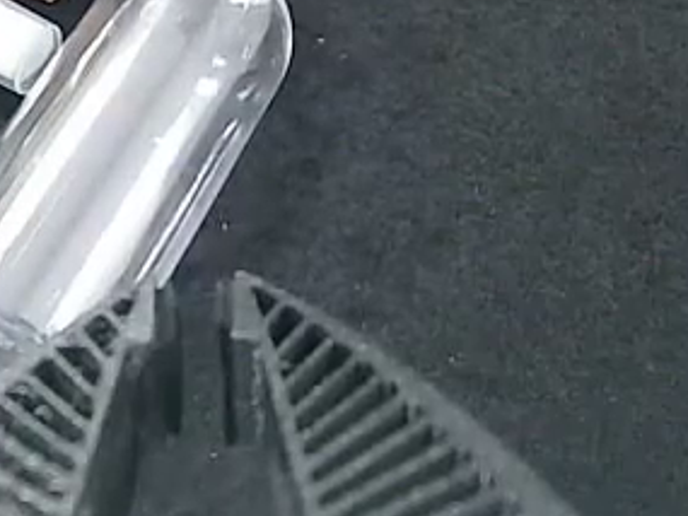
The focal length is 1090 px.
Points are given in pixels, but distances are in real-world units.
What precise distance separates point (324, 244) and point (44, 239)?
0.062m

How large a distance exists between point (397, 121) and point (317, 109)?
0.018m

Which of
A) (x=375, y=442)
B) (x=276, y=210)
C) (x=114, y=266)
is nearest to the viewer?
(x=375, y=442)

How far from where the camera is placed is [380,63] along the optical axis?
0.243 meters

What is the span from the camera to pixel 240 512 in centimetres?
20.3

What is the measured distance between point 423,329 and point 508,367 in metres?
0.017

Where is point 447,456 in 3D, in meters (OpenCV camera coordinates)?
(0.009, 0.018, 0.103)

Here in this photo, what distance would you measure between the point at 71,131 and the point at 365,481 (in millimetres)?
113

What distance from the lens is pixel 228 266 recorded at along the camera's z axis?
22.1cm

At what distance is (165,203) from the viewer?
19.6 centimetres

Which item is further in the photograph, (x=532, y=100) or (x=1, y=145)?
(x=532, y=100)

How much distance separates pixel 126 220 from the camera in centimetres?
19.0

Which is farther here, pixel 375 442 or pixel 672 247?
pixel 672 247

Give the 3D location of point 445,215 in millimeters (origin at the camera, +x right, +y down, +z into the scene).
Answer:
(21, -9, 229)

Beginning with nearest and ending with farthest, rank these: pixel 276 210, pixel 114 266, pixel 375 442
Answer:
pixel 375 442 < pixel 114 266 < pixel 276 210

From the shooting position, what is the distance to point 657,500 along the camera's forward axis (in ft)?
0.689

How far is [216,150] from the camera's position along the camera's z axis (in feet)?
0.675

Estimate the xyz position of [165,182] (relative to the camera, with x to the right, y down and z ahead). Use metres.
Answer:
(-0.032, -0.014, 0.196)

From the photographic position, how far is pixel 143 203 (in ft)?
0.632

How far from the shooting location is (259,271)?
221 millimetres

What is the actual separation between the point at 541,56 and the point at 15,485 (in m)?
0.181

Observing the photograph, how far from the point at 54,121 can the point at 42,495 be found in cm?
11.1
